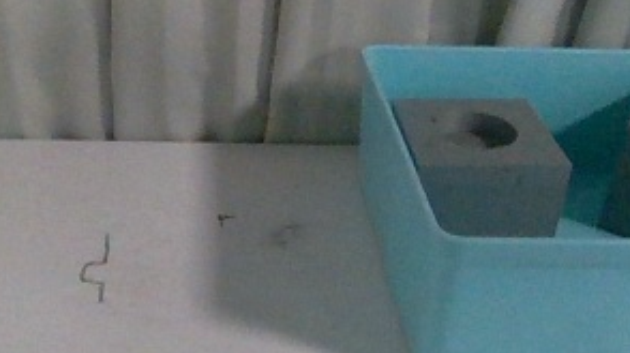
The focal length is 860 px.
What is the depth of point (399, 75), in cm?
60.1
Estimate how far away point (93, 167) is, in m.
0.644
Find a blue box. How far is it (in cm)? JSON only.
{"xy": [487, 311], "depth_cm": 42.1}
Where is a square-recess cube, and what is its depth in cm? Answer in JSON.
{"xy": [491, 167], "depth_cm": 49.0}
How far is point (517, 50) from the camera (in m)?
0.592
